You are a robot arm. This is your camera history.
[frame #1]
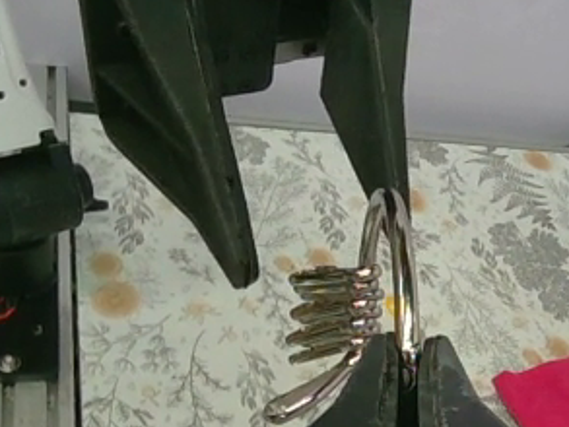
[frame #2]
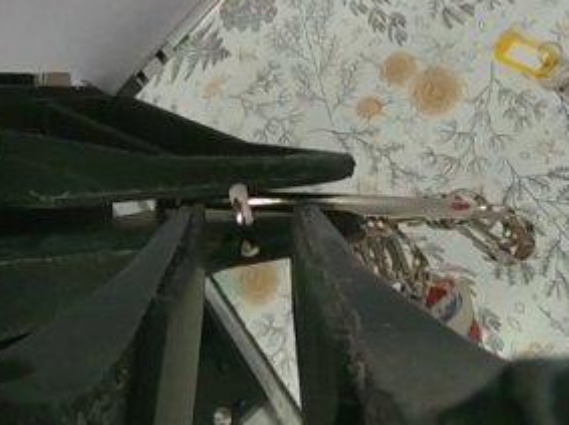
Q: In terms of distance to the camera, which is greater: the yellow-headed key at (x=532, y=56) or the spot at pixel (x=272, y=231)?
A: The yellow-headed key at (x=532, y=56) is the more distant one.
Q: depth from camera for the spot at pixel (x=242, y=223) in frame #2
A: About 16.5cm.
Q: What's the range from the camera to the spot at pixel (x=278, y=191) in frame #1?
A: I'd estimate 82.6cm.
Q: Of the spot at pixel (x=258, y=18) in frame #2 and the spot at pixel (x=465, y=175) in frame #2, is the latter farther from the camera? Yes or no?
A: No
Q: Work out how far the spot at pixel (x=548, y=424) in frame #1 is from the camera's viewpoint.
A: 65.3cm.
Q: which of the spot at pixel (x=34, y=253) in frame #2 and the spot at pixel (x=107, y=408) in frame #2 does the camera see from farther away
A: Farther: the spot at pixel (x=34, y=253) in frame #2
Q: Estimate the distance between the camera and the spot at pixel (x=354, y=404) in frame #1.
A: 10.4cm from the camera.
